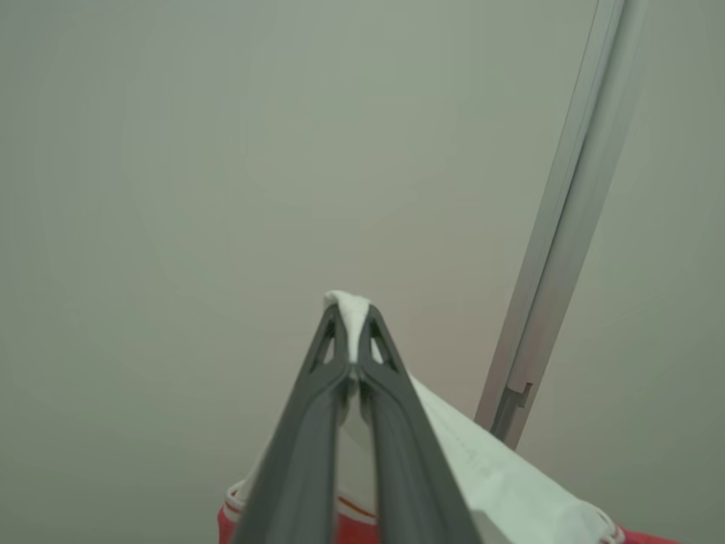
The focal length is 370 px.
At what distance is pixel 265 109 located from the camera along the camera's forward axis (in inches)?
13.69

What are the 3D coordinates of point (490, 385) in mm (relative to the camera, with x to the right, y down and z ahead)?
(153, 136, 436)

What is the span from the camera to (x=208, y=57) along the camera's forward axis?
333 mm

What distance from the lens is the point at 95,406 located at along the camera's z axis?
378 millimetres

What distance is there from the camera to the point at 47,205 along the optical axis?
0.337 metres

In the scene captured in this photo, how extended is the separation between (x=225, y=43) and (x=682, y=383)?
659 mm

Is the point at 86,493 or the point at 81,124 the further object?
the point at 86,493

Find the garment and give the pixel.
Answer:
(510, 492)

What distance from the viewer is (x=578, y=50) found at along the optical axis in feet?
1.222

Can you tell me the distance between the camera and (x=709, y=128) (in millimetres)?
404

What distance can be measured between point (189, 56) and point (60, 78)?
0.381 feet

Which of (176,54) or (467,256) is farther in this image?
(467,256)

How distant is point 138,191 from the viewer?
34.6cm

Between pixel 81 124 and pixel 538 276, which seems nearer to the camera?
pixel 81 124

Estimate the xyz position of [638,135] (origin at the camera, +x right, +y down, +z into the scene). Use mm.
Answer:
(298, -148, 397)

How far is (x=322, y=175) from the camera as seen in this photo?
366mm

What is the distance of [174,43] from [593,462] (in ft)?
2.209

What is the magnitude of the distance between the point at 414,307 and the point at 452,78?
0.232m
